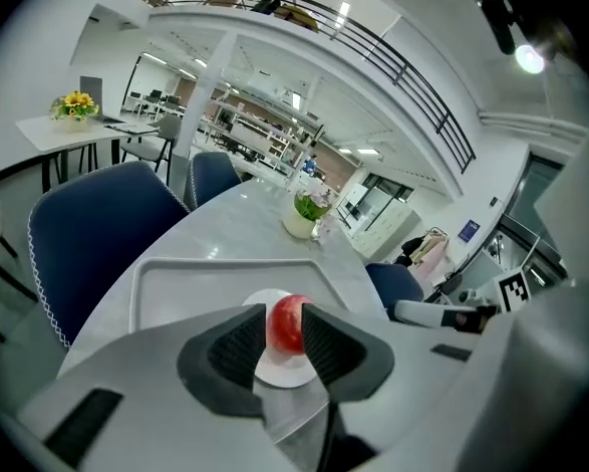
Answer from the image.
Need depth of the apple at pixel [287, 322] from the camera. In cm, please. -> about 16.5 cm
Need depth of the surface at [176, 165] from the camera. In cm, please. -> about 191.8 cm
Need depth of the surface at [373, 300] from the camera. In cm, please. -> about 44.1 cm
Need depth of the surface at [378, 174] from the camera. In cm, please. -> about 485.9 cm
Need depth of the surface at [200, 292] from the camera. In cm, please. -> about 18.4 cm
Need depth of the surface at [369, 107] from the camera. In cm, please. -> about 186.9 cm
